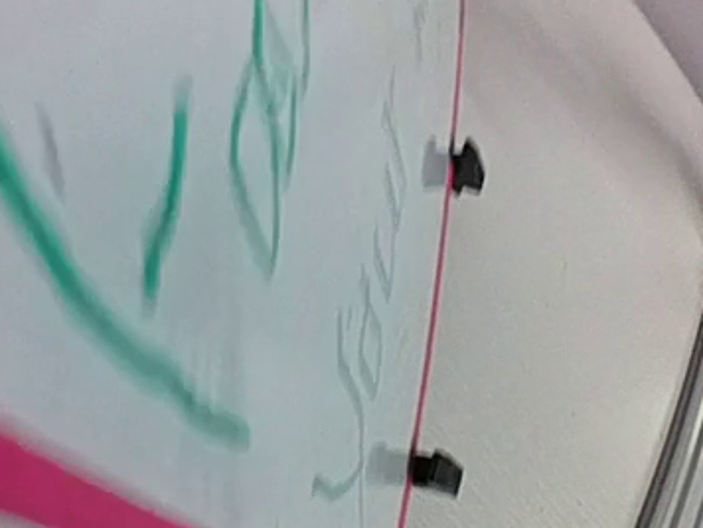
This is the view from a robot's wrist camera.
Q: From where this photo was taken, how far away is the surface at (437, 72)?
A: About 39 centimeters
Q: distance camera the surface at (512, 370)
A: About 35 centimeters
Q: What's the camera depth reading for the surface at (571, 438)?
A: About 37 centimeters
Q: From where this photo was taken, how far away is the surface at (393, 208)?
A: About 33 centimeters
